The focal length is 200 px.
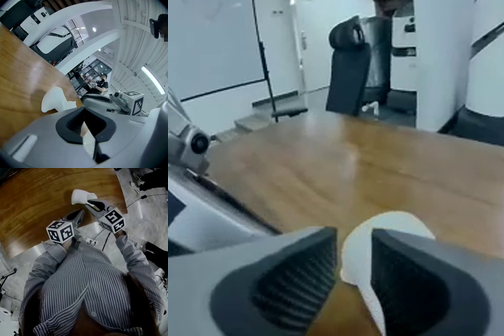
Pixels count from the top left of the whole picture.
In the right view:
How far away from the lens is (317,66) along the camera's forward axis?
3.546 metres

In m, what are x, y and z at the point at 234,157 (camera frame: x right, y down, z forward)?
(-0.280, -0.023, 0.531)

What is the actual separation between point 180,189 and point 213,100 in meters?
2.938

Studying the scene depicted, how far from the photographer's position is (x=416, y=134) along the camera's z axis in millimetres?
529

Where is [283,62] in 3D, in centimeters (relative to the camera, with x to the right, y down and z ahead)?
(-93.1, -178.5, 311.0)

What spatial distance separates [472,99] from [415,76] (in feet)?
2.354

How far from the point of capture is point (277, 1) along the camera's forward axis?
257.9cm

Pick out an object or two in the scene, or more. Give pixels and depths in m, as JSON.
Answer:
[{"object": "black office chair", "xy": [357, 60], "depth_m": 0.862}, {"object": "whiteboard", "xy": [176, 42], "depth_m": 1.025}]

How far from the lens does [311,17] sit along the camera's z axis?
3.062 m

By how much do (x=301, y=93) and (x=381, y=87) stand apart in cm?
190.3

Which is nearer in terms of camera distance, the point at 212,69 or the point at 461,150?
the point at 461,150

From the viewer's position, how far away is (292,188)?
1.295 feet

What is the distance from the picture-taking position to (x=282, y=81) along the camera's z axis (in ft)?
10.595

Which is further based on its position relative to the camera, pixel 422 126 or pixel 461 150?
pixel 422 126

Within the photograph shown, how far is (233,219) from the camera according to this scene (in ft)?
0.362

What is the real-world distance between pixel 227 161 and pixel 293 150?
180mm

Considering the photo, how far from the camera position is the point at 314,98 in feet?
12.025
